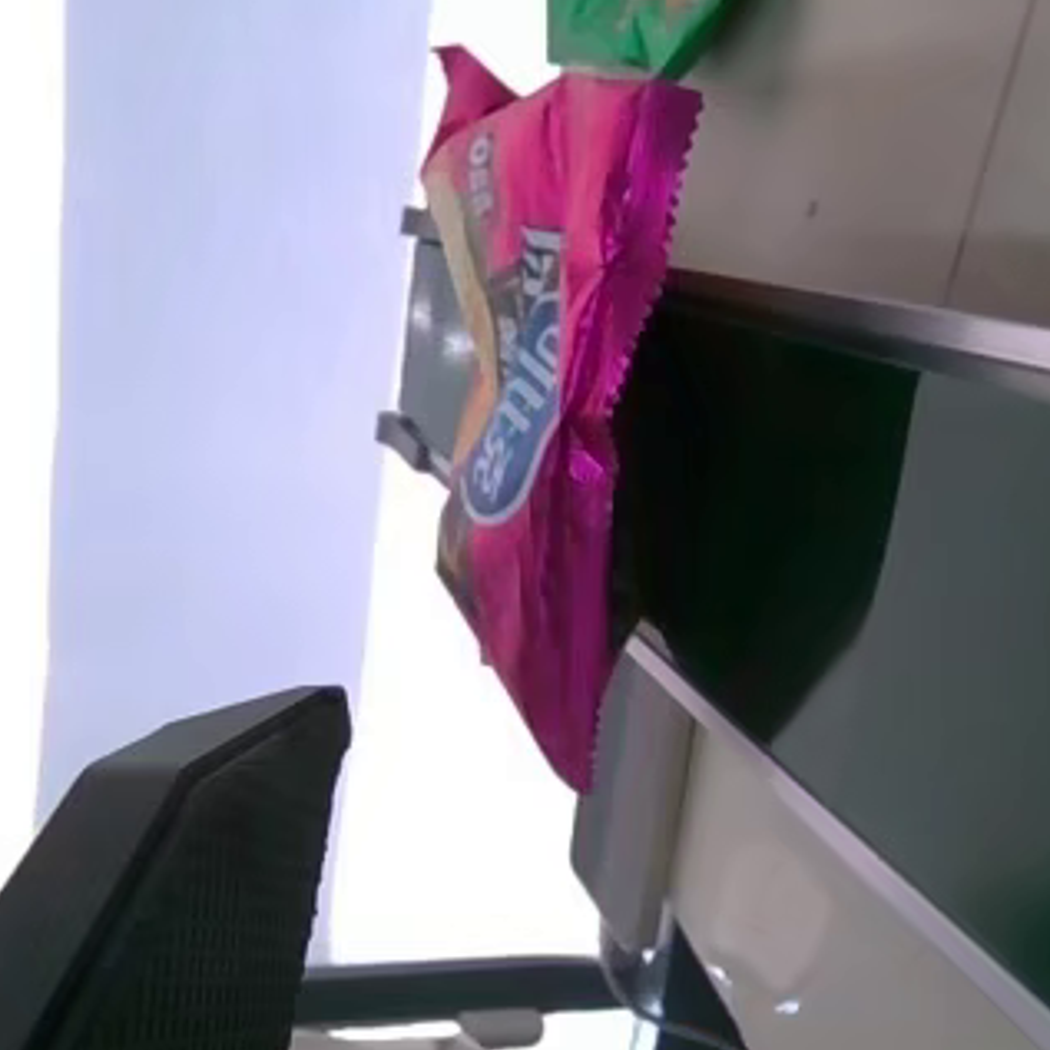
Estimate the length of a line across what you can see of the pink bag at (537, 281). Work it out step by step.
Actual span ≈ 12.8 cm
Edges: (483, 644), (569, 74)
Span in the image = √((569 - 483)² + (644 - 74)²) = 576 px
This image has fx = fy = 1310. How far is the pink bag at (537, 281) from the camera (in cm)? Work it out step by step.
Distance from the camera = focal length · actual span / span in the image = 1310 · 12.8 / 576 = 29.1 cm
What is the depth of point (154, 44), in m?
0.77
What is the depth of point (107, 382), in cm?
84.4
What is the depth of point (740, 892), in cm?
44.4
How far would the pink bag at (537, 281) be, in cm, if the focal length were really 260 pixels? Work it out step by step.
Distance from the camera = focal length · actual span / span in the image = 260 · 12.8 / 576 = 5.8 cm
